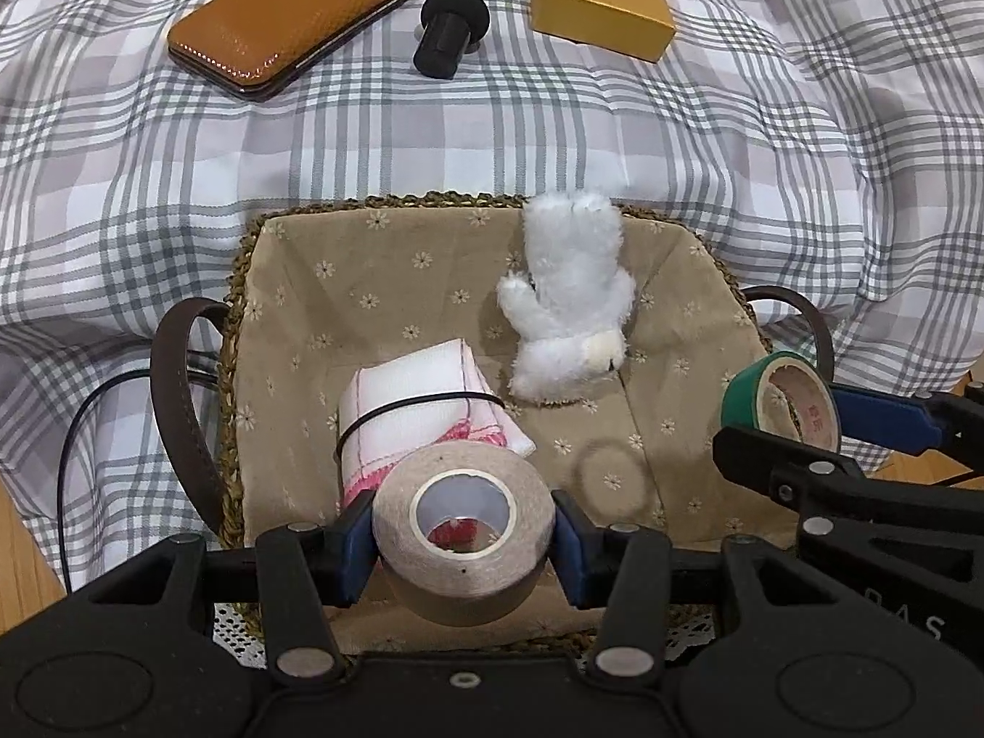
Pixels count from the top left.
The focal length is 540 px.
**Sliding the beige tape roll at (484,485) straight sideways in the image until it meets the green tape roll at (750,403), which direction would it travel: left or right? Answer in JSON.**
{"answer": "right"}

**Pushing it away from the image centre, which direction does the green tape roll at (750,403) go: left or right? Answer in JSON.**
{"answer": "right"}

